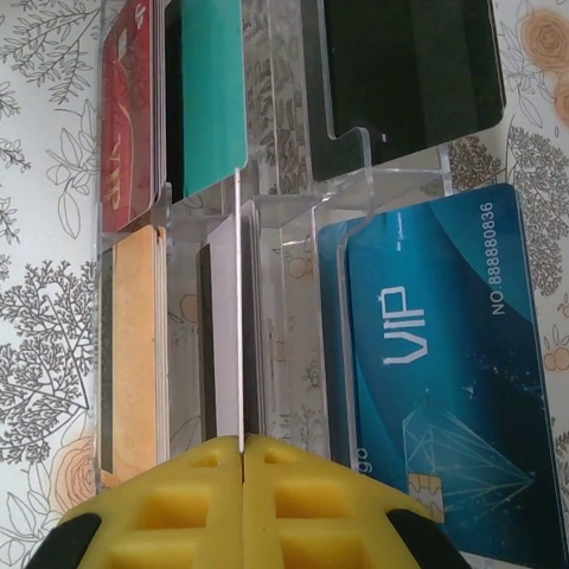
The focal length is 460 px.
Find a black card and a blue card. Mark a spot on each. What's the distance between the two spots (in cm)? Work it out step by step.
Black card: at (404, 71), depth: about 12.6 cm
Blue card: at (446, 357), depth: about 11.4 cm
Gap across the image: about 7.7 cm
Depth gap = 12.6 - 11.4 = 1.2 cm
Total distance = sqrt(gap across the image^2 + depth gap^2) = sqrt(7.7^2 + 1.2^2) = 7.8 cm
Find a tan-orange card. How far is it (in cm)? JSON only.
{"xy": [135, 344], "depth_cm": 15.6}
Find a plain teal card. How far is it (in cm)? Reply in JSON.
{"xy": [210, 96], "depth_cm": 15.5}
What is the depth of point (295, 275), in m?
0.207
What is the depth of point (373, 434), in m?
0.124
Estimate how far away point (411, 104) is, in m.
0.124
